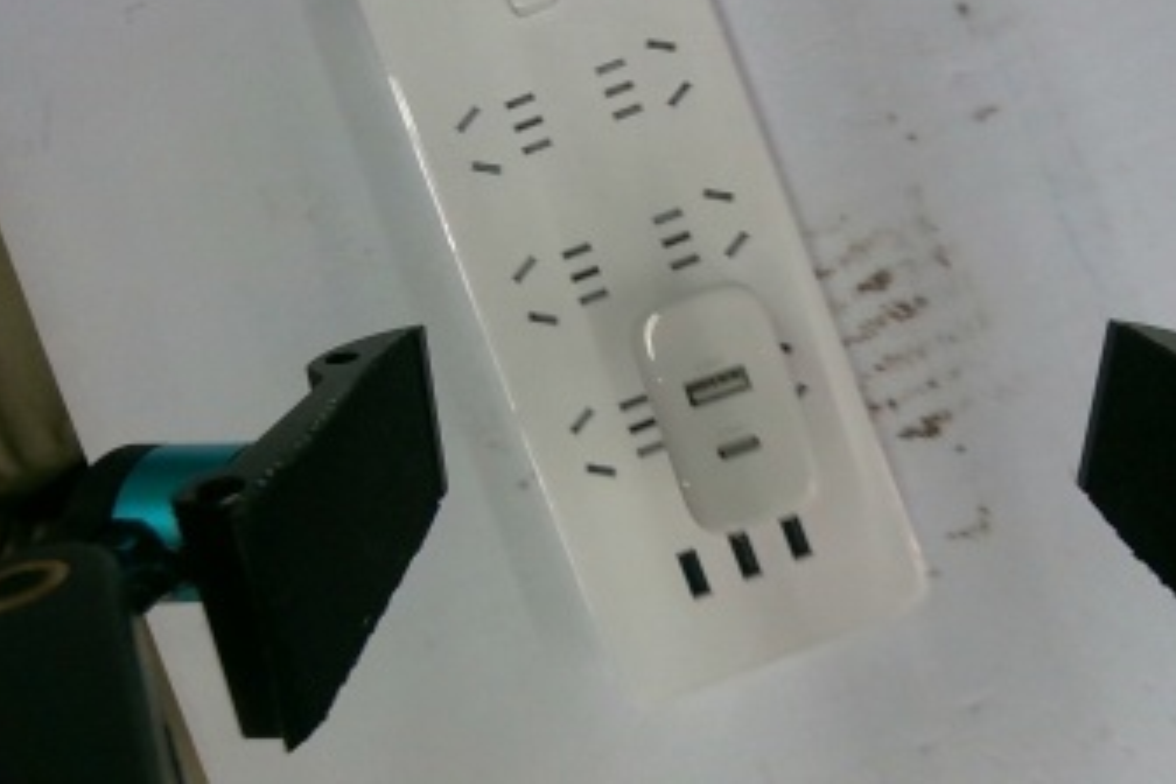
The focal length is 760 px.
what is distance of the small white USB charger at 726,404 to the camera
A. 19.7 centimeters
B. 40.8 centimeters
A
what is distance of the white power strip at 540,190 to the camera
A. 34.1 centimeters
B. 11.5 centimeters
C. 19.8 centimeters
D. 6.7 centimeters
C
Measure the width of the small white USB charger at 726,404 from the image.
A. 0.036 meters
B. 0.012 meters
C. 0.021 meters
A
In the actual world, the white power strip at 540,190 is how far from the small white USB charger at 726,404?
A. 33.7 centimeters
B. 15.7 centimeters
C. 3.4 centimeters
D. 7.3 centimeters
D
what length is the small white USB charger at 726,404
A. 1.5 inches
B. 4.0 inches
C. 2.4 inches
C
